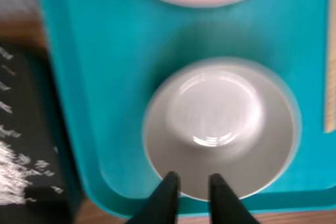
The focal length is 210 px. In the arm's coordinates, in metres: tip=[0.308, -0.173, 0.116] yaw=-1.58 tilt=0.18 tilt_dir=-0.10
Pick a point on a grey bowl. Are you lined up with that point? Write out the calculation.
Grey bowl: pixel (221, 122)
Where the gripper would land: (192, 109)
Error right in the image ≈ 0.029 m
Error up in the image ≈ -0.014 m
Image right, in the arm's axes = (cos(yaw), sin(yaw)) = (cos(-1.58), sin(-1.58)) = (-0.009, -1.000)
Image up, in the arm's axes = (-sin(yaw), cos(yaw)) = (1.000, -0.009)
Move = error right · image right + error up · image up = 0.029 · (-0.009, -1.000) + (-0.014) · (1.000, -0.009) = (-0.014, -0.029) m
New position = tip + move = (0.308, -0.173) + (-0.014, -0.029) = (0.294, -0.202) m
Length of the move = √((-0.014)² + (-0.029)²) = 0.032 m
Lined up (within 0.02 m)? 0.032 ≥ 0.02, so no
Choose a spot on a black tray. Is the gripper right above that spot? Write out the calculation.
Black tray: pixel (10, 119)
Where the gripper would land: (192, 109)
Error right in the image ≈ -0.182 m
Error up in the image ≈ -0.014 m
Image right, in the arm's axes = (cos(yaw), sin(yaw)) = (cos(-1.58), sin(-1.58)) = (-0.009, -1.000)
Image up, in the arm's axes = (-sin(yaw), cos(yaw)) = (1.000, -0.009)
Move = error right · image right + error up · image up = -0.182 · (-0.009, -1.000) + (-0.014) · (1.000, -0.009) = (-0.012, 0.182) m
New position = tip + move = (0.308, -0.173) + (-0.012, 0.182) = (0.296, 0.009) m
Length of the move = √((-0.012)² + 0.182²) = 0.182 m
Lined up (within 0.02 m)? 0.182 ≥ 0.02, so no
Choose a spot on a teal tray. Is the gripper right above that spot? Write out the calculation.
Teal tray: pixel (102, 86)
Where the gripper would land: (192, 109)
Error right in the image ≈ -0.085 m
Error up in the image ≈ 0.020 m
Image right, in the arm's axes = (cos(yaw), sin(yaw)) = (cos(-1.58), sin(-1.58)) = (-0.009, -1.000)
Image up, in the arm's axes = (-sin(yaw), cos(yaw)) = (1.000, -0.009)
Move = error right · image right + error up · image up = -0.085 · (-0.009, -1.000) + 0.020 · (1.000, -0.009) = (0.021, 0.085) m
New position = tip + move = (0.308, -0.173) + (0.021, 0.085) = (0.329, -0.088) m
Length of the move = √(0.021² + 0.085²) = 0.088 m
Lined up (within 0.02 m)? 0.088 ≥ 0.02, so no
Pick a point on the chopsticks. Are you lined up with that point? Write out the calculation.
Chopsticks: pixel (332, 60)
Where the gripper would land: (192, 109)
Error right in the image ≈ 0.130 m
Error up in the image ≈ 0.047 m
Image right, in the arm's axes = (cos(yaw), sin(yaw)) = (cos(-1.58), sin(-1.58)) = (-0.009, -1.000)
Image up, in the arm's axes = (-sin(yaw), cos(yaw)) = (1.000, -0.009)
Move = error right · image right + error up · image up = 0.130 · (-0.009, -1.000) + 0.047 · (1.000, -0.009) = (0.046, -0.130) m
New position = tip + move = (0.308, -0.173) + (0.046, -0.130) = (0.354, -0.303) m
Length of the move = √(0.046² + (-0.130)²) = 0.138 m
Lined up (within 0.02 m)? 0.138 ≥ 0.02, so no
